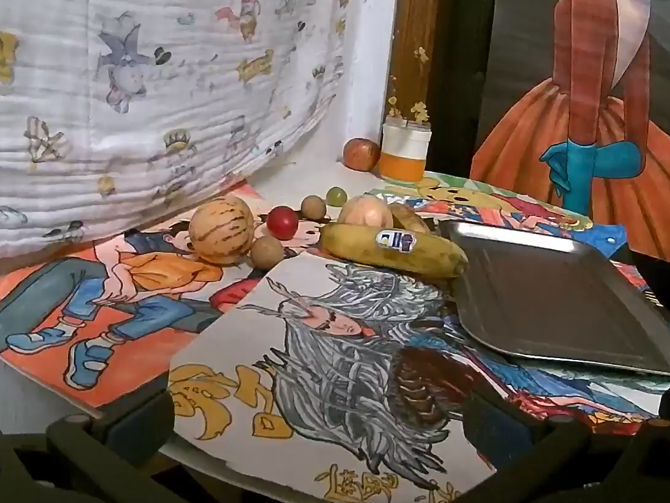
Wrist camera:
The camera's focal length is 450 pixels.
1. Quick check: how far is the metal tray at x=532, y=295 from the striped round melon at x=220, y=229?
Estimated: 277 millimeters.
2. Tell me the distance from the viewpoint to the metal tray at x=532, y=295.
380 millimeters.
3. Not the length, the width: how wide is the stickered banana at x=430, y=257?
Somewhere near 33 millimeters.
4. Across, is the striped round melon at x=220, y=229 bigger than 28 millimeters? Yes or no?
Yes.
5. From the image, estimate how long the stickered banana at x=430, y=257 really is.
Around 128 millimeters, longest side.
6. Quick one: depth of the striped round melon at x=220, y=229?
It's 329 millimeters away.
